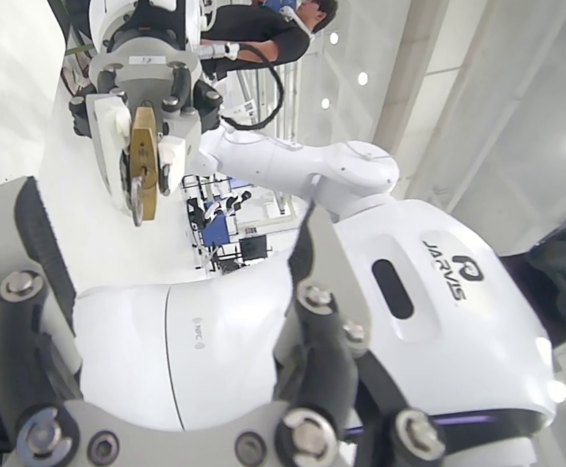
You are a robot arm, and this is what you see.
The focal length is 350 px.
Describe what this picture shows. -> A wrist camera view shows a white robot with its other gripper holding a brass padlock, with a person in a dark shirt and cluttered equipment in the background of a bright indoor space.
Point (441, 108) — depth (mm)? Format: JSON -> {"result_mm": 4497}
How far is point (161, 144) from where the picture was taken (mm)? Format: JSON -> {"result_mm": 154}
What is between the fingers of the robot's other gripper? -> A brass padlock is held between the fingers of the other gripper.
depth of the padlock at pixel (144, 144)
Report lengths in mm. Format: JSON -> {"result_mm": 134}
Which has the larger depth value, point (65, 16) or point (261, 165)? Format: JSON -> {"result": "point (65, 16)"}
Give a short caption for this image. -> White robot gripping a brass padlock
